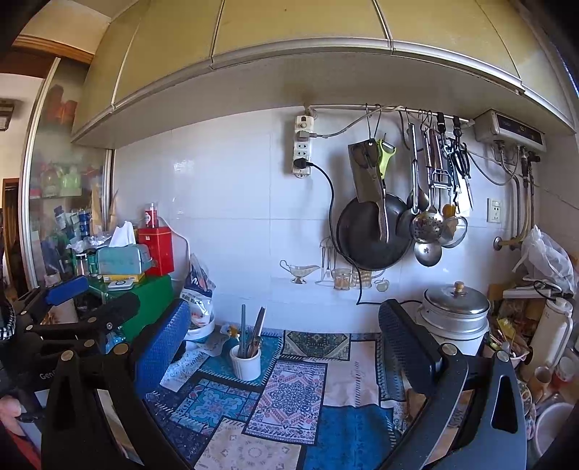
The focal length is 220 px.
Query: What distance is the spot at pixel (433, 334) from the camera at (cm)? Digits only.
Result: 46
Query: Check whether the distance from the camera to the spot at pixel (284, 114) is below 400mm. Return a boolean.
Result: false
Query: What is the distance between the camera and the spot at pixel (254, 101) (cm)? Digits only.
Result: 61
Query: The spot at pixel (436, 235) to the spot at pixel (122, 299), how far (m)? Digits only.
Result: 0.72
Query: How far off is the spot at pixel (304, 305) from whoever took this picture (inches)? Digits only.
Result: 30
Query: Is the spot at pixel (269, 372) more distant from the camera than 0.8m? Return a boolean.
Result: false
